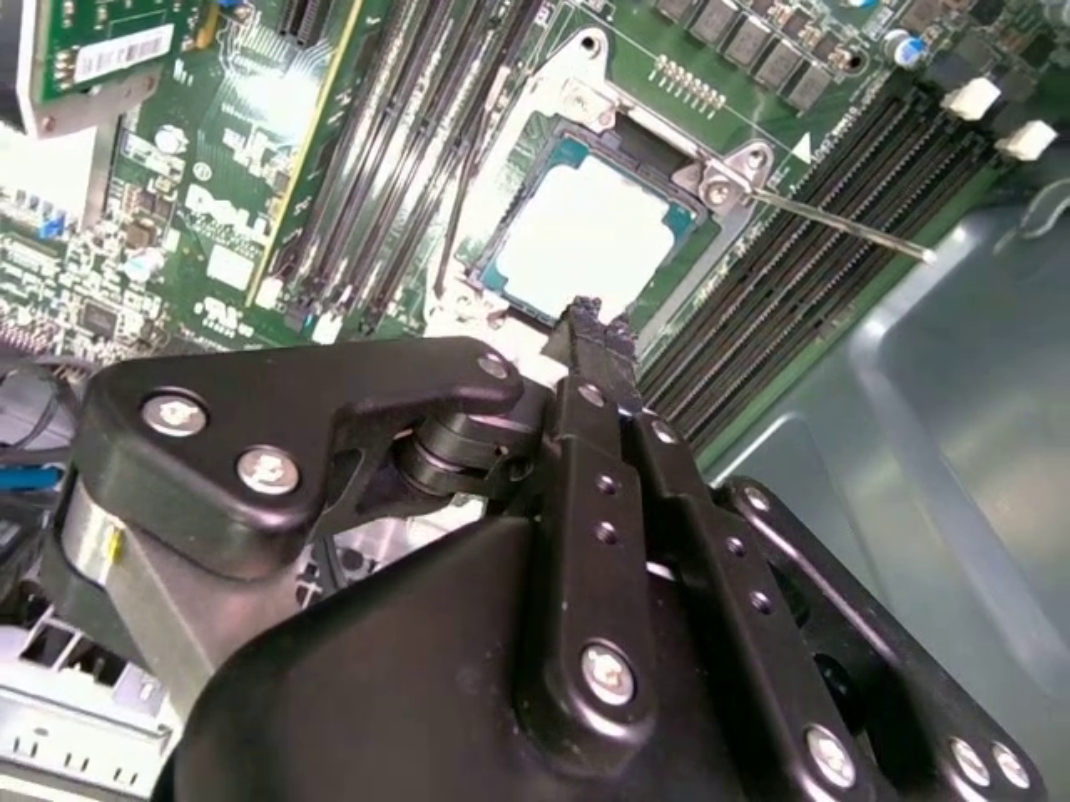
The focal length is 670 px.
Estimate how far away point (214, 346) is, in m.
0.237
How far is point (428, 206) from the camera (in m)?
0.199
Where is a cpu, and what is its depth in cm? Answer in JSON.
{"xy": [585, 234], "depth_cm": 19.5}
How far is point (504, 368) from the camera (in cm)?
11.6
